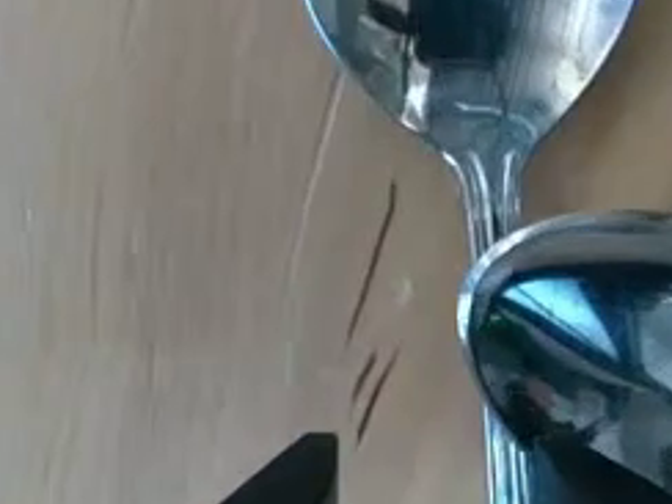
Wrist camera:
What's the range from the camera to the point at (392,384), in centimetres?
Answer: 12.0 centimetres
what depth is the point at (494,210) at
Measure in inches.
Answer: 4.1 inches
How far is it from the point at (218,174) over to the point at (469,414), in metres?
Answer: 0.046 metres
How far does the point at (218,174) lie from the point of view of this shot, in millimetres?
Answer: 118 millimetres
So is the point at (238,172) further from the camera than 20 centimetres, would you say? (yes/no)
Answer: no
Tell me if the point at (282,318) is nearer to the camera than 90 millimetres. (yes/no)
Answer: no
